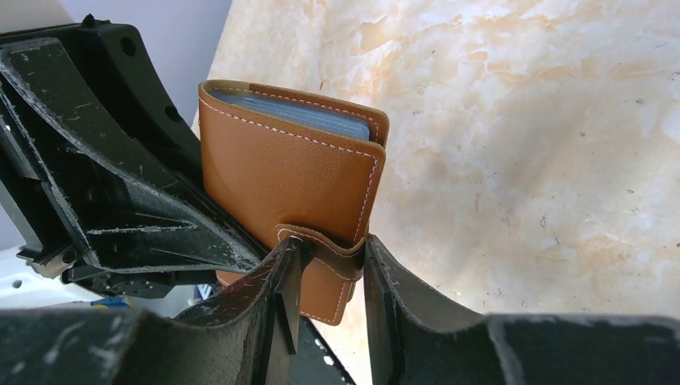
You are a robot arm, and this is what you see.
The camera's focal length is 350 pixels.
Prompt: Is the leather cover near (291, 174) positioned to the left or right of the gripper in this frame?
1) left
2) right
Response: 1)

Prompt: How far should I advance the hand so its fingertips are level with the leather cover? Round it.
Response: 0.01 m

